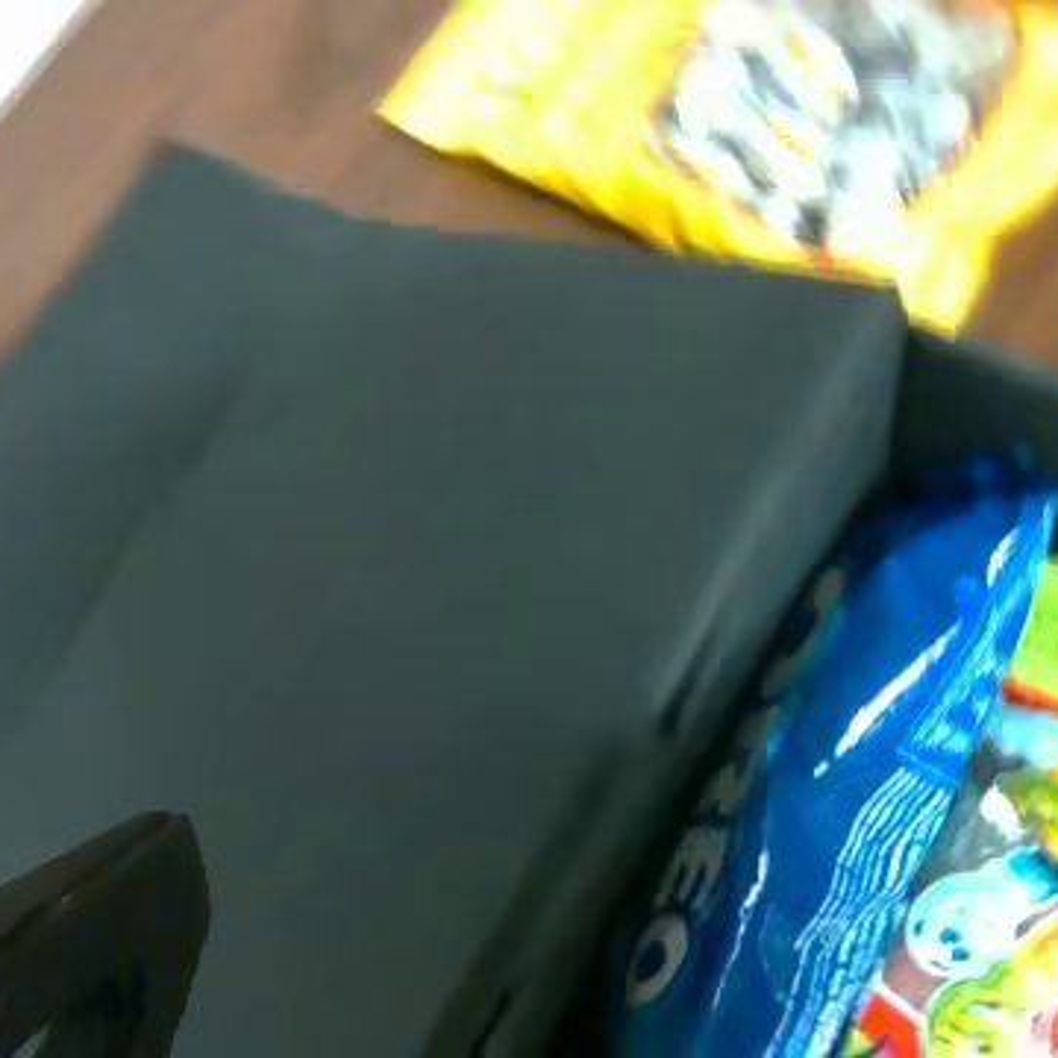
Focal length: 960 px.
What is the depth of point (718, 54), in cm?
23.5
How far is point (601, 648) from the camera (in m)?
0.148
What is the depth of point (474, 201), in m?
0.272
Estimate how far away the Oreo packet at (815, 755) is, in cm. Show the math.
True span ≈ 4.1 cm
Edges: (742, 722), (947, 817)
Span in pixels = √((947 - 742)² + (817 - 722)²) = 226 px
Depth = focal length · true span / span in pixels = 960 · 4.1 / 226 = 17.4 cm
